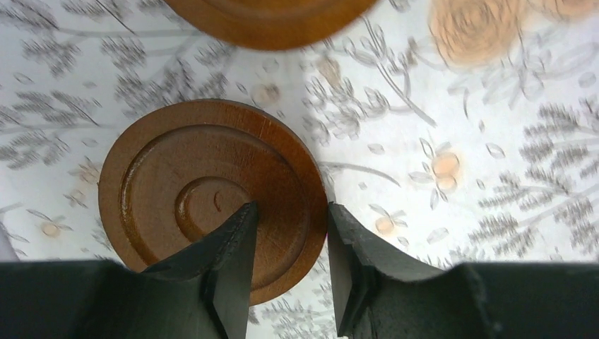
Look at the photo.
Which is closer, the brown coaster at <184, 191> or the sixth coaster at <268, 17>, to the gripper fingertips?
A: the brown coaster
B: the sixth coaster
A: the brown coaster
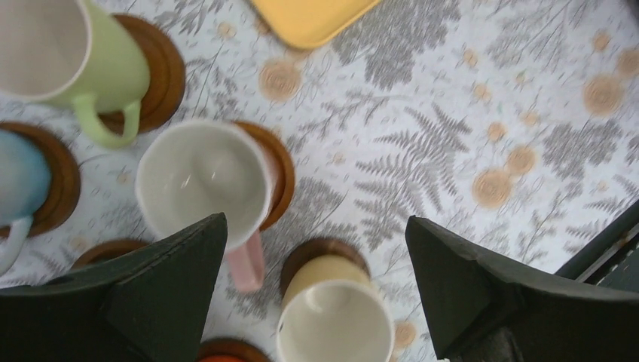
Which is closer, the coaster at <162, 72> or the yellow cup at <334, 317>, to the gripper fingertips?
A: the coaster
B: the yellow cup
B: the yellow cup
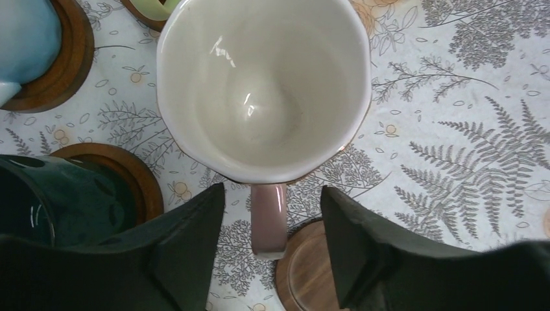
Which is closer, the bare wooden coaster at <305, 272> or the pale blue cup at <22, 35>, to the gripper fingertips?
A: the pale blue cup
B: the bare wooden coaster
B: the bare wooden coaster
